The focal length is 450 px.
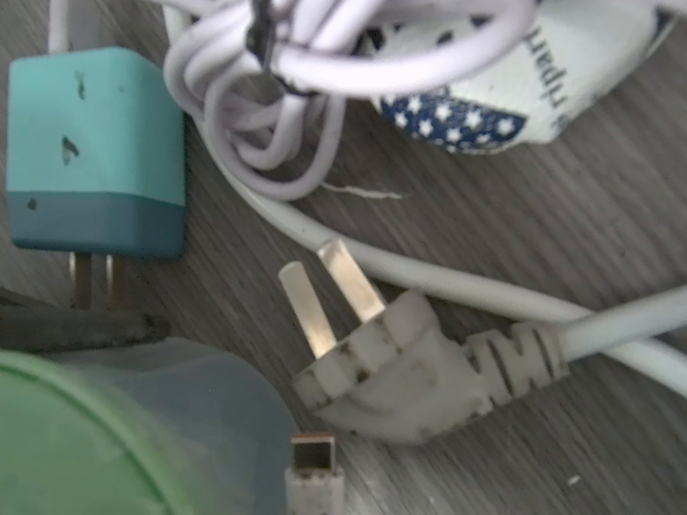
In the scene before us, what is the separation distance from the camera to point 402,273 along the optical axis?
110 mm

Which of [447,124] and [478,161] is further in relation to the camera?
[478,161]

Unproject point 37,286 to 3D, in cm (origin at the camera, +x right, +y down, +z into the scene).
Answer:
(-10.3, 1.0, 14.7)

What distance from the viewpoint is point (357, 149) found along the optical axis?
0.385ft

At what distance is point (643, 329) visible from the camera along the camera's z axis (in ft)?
0.306

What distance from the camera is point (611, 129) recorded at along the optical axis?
4.01 inches

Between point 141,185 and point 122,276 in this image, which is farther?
point 122,276

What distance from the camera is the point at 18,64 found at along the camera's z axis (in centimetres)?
11.7

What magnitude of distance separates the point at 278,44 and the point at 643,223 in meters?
0.082

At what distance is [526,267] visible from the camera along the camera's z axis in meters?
0.106

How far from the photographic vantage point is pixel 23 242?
0.116 metres

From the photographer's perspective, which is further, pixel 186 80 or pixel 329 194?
pixel 329 194

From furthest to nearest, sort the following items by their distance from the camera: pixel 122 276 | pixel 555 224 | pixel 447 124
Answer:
pixel 122 276 > pixel 555 224 > pixel 447 124

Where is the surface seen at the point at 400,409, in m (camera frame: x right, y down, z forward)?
(0.011, 0.029, 0.089)

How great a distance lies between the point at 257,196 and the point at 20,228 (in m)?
0.062

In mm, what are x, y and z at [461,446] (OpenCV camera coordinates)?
(29, 44, 109)

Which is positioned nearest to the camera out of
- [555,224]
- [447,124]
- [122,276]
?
[447,124]

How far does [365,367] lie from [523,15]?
0.194ft

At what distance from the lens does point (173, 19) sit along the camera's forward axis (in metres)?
0.126

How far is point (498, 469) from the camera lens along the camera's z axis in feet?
0.350

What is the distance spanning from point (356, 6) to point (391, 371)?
58 millimetres

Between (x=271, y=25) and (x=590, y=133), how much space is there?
7.1 centimetres
